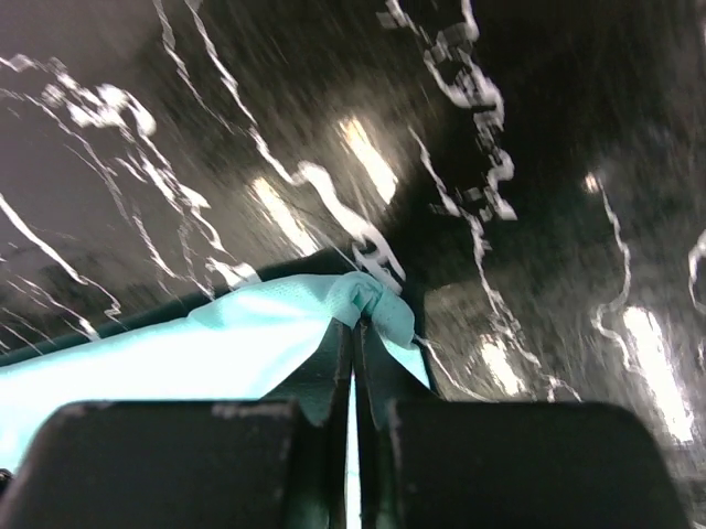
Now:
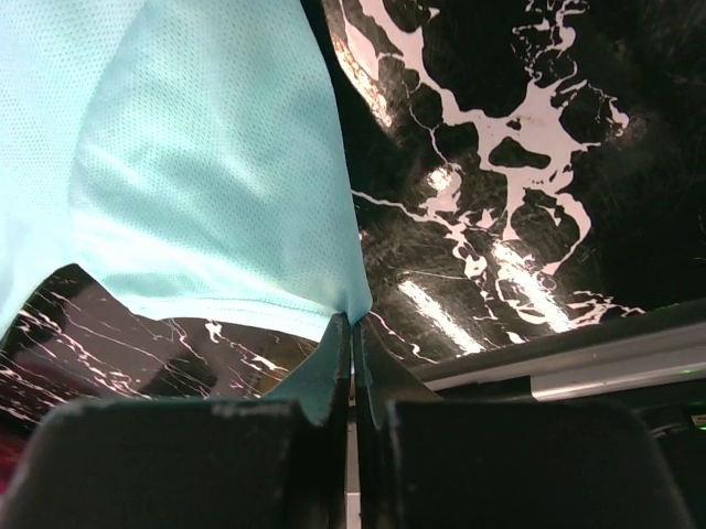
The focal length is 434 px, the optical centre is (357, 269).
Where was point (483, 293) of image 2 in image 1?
out of view
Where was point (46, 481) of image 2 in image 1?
on the gripper
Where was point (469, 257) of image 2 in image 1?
out of view
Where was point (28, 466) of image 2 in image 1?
on the gripper
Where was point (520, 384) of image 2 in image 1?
out of view
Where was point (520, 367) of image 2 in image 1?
out of view
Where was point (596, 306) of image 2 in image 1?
out of view
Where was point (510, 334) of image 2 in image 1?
out of view
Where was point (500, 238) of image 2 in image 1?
out of view
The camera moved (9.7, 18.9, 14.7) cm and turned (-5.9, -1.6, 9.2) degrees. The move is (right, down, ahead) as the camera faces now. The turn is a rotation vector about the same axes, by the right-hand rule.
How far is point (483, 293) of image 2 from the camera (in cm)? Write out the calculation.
In image 1: out of view, so can't triangulate
Depth by eye ≈ 18.1 cm
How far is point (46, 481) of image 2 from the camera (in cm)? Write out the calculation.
In image 1: it moves with the camera, so can't triangulate
Depth by eye ≈ 3.1 cm
